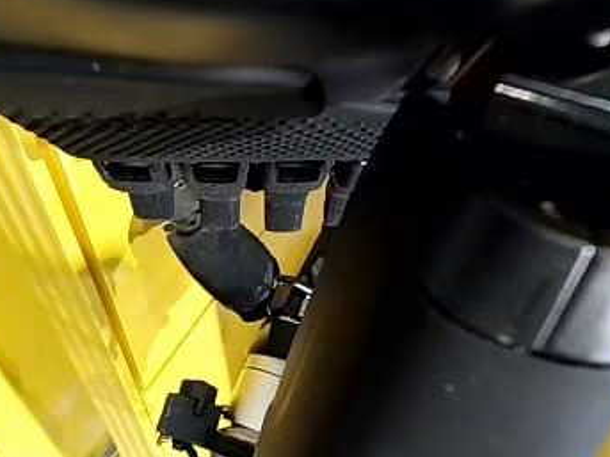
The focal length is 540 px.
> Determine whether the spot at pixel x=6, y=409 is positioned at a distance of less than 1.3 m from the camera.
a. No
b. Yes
b.
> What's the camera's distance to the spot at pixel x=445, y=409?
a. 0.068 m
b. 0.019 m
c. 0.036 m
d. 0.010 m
a.
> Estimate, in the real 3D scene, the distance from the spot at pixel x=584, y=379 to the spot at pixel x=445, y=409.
0.016 m
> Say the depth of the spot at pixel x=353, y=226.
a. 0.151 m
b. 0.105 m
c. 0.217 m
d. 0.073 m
d.
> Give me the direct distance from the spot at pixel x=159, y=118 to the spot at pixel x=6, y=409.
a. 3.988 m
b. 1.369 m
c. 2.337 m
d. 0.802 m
d.
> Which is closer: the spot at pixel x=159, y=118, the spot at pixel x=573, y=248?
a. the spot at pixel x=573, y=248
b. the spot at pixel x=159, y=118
a.
